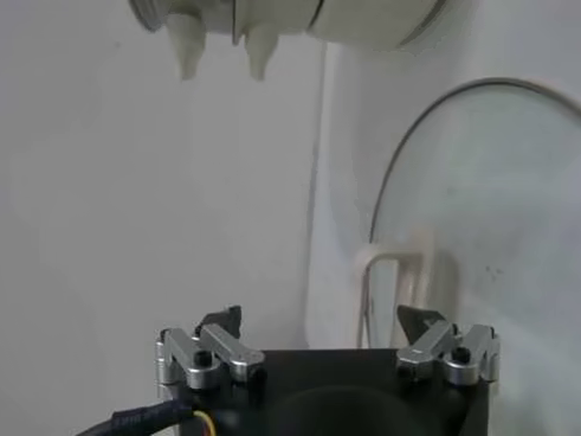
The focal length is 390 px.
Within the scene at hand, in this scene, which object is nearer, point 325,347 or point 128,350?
point 325,347

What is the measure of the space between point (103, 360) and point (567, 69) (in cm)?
77.0

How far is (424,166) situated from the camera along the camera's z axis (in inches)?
11.79

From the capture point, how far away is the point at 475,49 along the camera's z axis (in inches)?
9.43

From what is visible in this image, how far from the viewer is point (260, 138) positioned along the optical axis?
2.128 ft

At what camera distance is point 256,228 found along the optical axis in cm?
68.1

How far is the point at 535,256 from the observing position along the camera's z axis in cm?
19.1

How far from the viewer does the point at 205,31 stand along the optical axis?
0.307 meters

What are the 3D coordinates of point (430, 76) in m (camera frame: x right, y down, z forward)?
(0.106, -0.107, 0.293)

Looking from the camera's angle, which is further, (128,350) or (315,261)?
(128,350)

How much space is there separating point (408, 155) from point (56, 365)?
2.309ft

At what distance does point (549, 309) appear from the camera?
0.182 metres

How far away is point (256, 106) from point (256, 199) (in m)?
0.154

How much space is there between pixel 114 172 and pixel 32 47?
20.7cm

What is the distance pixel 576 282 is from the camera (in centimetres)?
16.9

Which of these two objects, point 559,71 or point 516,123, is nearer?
point 559,71

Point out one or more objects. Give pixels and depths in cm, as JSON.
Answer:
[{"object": "lid", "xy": [533, 226], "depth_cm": 19.3}]

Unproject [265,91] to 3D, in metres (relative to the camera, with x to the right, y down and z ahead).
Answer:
(-0.040, -0.204, 0.633)
